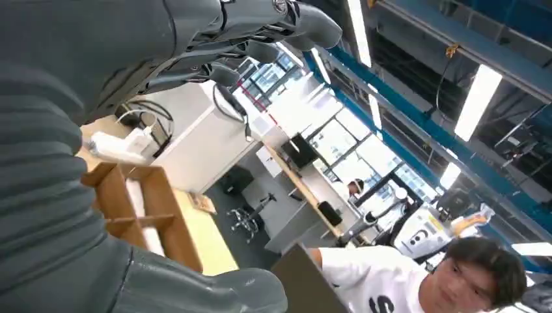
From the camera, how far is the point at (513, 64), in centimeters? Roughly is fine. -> Roughly 206 centimeters
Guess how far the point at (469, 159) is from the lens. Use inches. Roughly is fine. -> Roughly 151 inches
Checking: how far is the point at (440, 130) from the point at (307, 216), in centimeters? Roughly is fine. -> Roughly 259 centimeters
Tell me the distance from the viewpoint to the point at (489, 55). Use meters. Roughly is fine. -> Roughly 2.12 meters
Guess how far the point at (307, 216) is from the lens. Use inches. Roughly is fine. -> Roughly 106 inches
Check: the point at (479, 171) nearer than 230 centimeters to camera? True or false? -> False
